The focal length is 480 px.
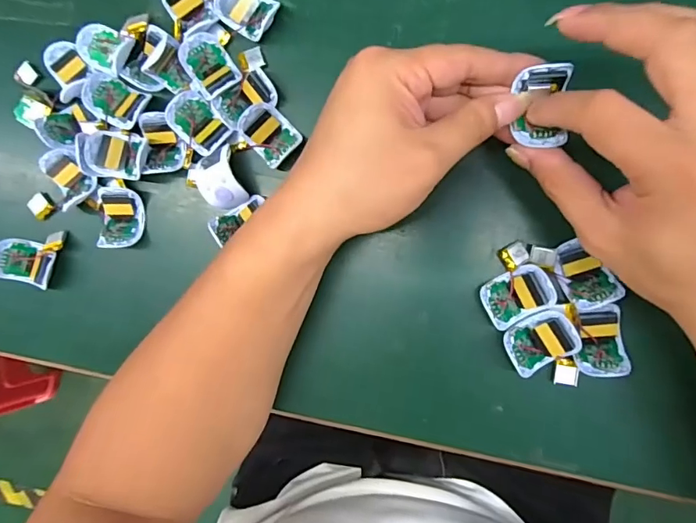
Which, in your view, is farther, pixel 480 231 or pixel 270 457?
pixel 270 457

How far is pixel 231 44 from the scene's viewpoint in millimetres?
323

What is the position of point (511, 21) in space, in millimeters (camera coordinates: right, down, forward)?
(107, -158, 303)

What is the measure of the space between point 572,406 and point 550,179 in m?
0.156

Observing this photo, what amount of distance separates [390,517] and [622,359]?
0.207m

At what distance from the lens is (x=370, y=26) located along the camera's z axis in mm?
312

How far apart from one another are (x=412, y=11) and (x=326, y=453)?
0.377 metres

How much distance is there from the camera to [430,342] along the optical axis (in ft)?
1.094

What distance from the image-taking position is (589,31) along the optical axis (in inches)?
8.20

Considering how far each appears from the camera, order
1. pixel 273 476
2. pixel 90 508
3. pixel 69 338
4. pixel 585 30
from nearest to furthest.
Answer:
pixel 585 30 → pixel 90 508 → pixel 69 338 → pixel 273 476

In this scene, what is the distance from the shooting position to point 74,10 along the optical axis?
1.128 ft

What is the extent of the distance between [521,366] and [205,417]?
188 mm

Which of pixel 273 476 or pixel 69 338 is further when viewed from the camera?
pixel 273 476

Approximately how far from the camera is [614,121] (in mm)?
201

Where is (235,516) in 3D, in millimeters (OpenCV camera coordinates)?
(-105, 237, 469)

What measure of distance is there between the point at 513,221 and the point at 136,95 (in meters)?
0.276

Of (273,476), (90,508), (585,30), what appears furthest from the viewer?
(273,476)

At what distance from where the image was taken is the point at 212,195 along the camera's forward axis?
319 millimetres

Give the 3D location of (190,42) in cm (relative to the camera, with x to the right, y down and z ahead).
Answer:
(-10.4, -14.5, 30.8)

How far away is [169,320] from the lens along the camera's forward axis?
282mm

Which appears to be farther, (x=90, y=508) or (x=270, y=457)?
(x=270, y=457)

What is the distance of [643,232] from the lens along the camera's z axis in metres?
0.207

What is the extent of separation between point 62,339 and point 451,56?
35.4 centimetres
